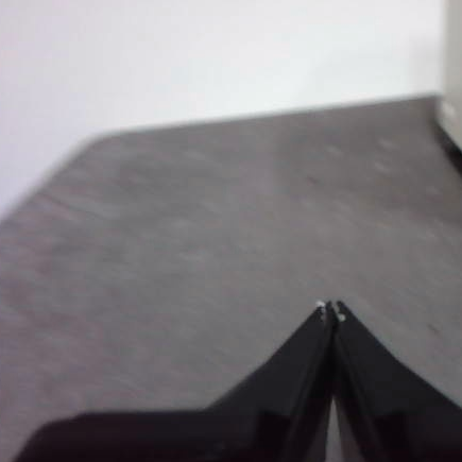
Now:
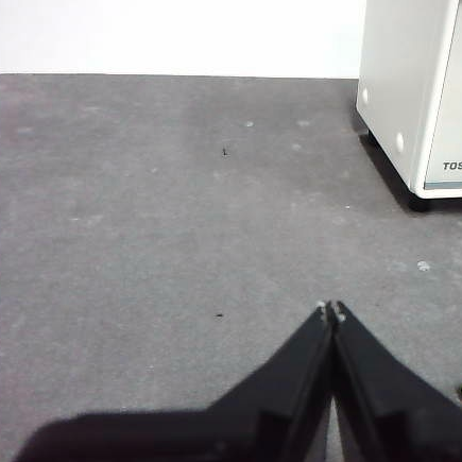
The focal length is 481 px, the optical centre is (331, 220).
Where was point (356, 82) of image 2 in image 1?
[437, 98]
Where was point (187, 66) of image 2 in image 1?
[274, 104]
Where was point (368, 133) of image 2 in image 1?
[452, 146]
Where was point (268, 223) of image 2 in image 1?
[358, 245]
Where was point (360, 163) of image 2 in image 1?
[447, 177]
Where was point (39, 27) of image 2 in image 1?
[146, 87]
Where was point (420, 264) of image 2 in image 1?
out of view
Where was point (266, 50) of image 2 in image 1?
[346, 79]
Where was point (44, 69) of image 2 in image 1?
[152, 124]
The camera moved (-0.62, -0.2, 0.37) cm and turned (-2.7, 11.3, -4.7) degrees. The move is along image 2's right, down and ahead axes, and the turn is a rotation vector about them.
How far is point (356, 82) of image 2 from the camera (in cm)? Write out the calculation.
Match in image 1: (437, 98)
Lens distortion: small
Corrected for the turn = (437, 98) rotated by (2.7, -11.3, 4.7) degrees = (352, 82)
Shift in x = 352 - 356 = -4 px, too small to triangulate
Depth by eye ~ 76.3 cm
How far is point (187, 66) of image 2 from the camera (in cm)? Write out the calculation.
Match in image 1: (274, 104)
Lens distortion: small
Corrected for the turn = (274, 104) rotated by (2.7, -11.3, 4.7) degrees = (184, 66)
Shift in x = 184 - 187 = -3 px, too small to triangulate
Depth by eye ~ 72.1 cm
